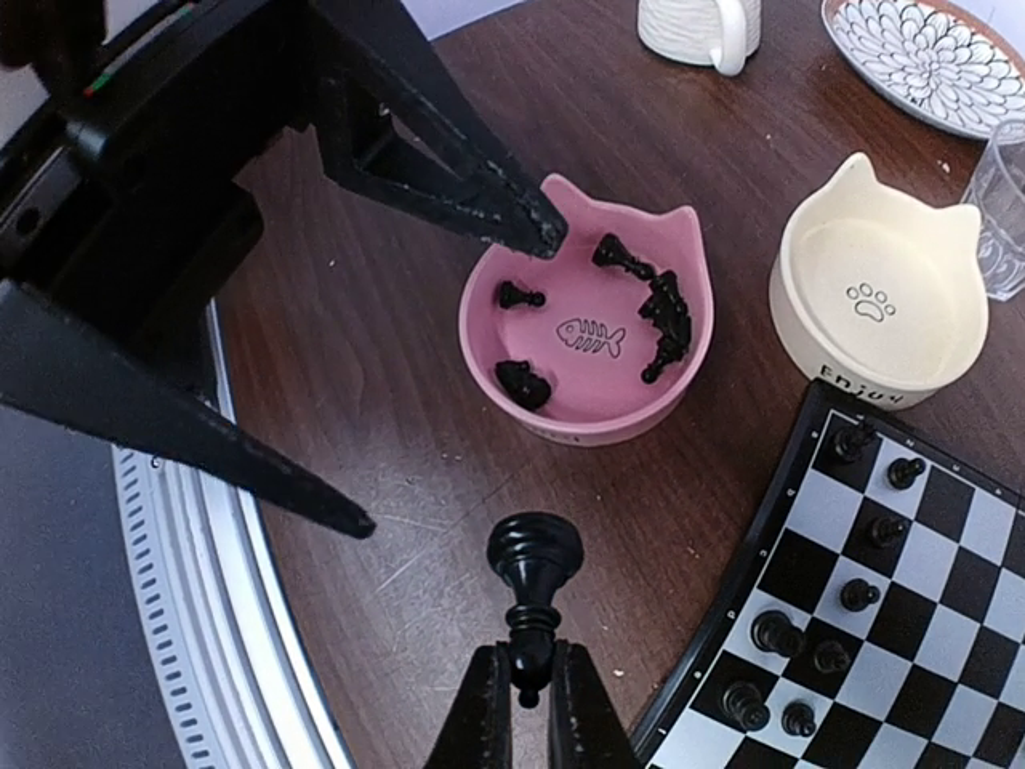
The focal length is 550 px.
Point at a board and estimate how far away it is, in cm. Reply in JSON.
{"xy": [931, 692], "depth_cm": 18.0}
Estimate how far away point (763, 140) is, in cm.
32.7
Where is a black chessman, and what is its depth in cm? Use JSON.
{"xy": [742, 697], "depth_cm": 19.1}
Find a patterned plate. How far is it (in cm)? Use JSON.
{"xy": [934, 60], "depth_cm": 31.8}
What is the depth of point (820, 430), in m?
0.240
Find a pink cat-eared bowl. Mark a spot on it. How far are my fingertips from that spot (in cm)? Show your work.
Where the fingertips would meet: at (529, 671), depth ≈ 9.2 cm
Pink cat-eared bowl: at (574, 287), depth ≈ 30.1 cm
Forward = object depth - fingertip depth = 30.1 - 9.2 = 20.9 cm
Right of the fingertips ≈ 2.8 cm
Down from the fingertips ≈ -10.6 cm
Distance = sqrt(forward^2 + right^2 + down^2) = sqrt(20.9^2 + 2.8^2 + (-10.6)^2) = 23.6 cm
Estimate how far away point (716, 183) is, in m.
0.320
